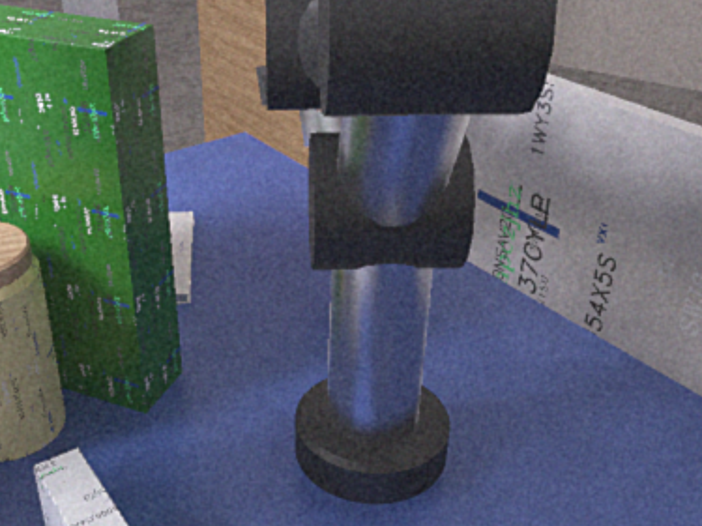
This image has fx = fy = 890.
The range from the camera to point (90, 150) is 538 millimeters.
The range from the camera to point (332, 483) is 569 millimeters.
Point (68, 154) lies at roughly 546 millimeters from the camera.
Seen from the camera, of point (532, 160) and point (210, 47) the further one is point (210, 47).
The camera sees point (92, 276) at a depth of 590 millimeters.
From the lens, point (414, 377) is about 558 millimeters away.
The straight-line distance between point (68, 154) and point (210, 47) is 1574 millimeters.
